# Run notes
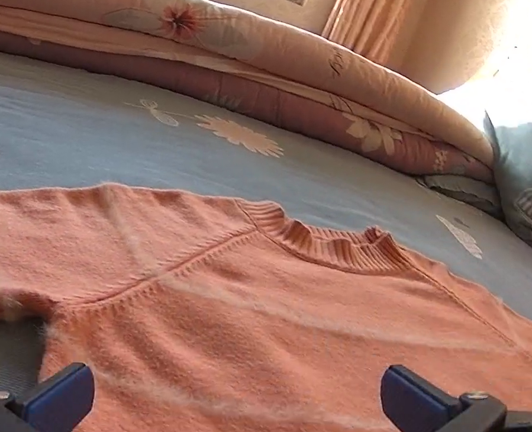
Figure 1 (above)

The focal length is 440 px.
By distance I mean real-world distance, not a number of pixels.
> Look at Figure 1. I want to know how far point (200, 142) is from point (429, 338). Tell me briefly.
Just about 38.2 cm.
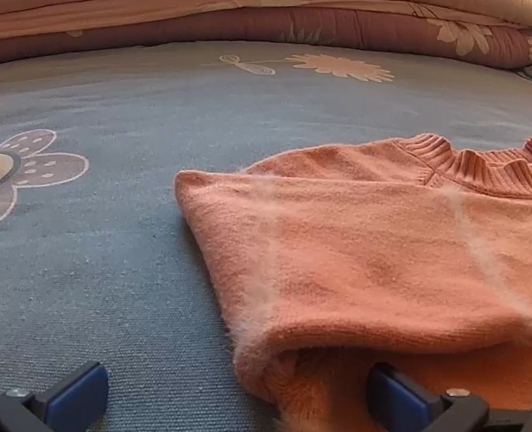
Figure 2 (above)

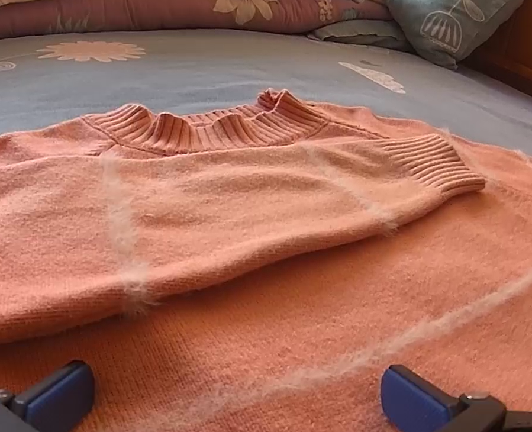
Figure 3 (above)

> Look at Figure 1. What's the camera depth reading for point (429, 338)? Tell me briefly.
About 33.8 cm.
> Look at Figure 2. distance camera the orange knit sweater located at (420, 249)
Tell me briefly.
It's roughly 20.8 cm from the lens.
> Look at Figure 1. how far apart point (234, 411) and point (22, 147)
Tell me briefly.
Somewhere around 32.8 cm.
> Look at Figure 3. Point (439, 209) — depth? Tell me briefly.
Close to 27.4 cm.
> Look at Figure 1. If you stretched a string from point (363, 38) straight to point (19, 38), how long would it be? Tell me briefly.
About 191.8 cm, straight-line.
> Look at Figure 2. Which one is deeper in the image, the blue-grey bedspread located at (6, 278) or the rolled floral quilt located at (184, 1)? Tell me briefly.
the rolled floral quilt
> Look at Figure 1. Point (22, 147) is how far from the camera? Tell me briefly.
The depth is 37.9 cm.
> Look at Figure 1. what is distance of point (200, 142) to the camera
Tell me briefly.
I'd say 57.8 cm.
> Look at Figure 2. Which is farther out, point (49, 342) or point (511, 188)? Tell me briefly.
Point (511, 188) is deeper.
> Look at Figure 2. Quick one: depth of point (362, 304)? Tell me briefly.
Depth: 15.9 cm.
